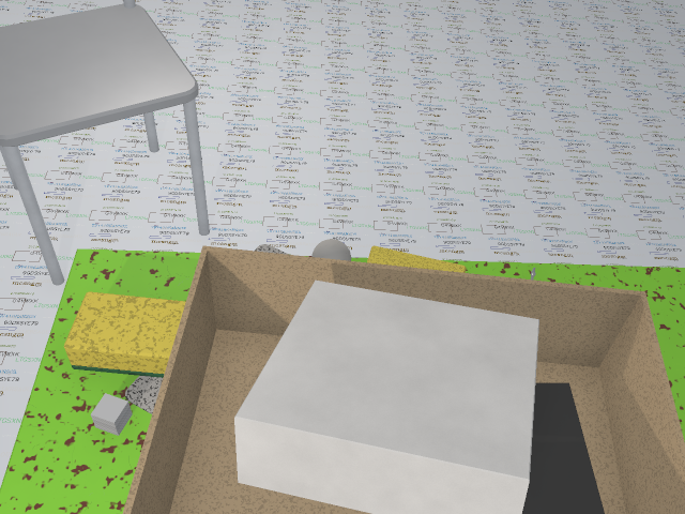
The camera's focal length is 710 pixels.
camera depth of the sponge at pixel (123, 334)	0.672 m
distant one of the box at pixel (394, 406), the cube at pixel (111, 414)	The cube
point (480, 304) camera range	0.661 m
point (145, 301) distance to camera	0.699 m
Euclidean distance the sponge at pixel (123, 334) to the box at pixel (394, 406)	0.309 m
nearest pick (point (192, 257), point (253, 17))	Point (192, 257)
